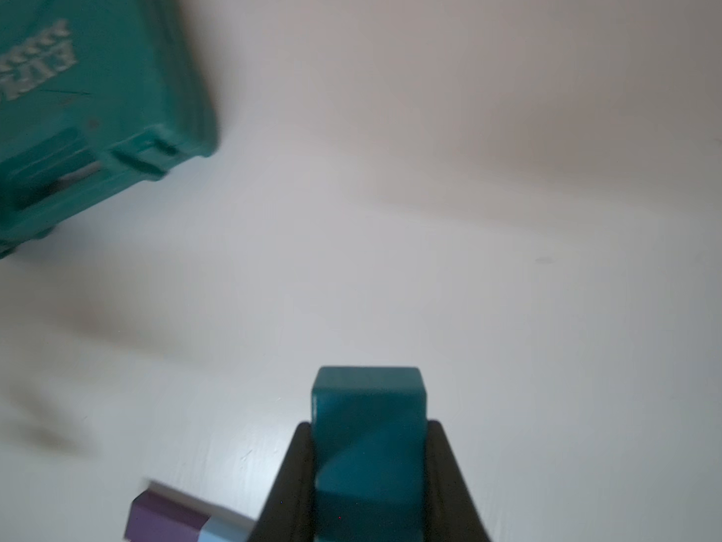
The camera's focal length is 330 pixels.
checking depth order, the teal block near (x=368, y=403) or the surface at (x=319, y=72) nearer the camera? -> teal block near (x=368, y=403)
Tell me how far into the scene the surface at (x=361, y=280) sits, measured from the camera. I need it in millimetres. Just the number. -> 256
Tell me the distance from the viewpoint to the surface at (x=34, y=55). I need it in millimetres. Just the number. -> 240
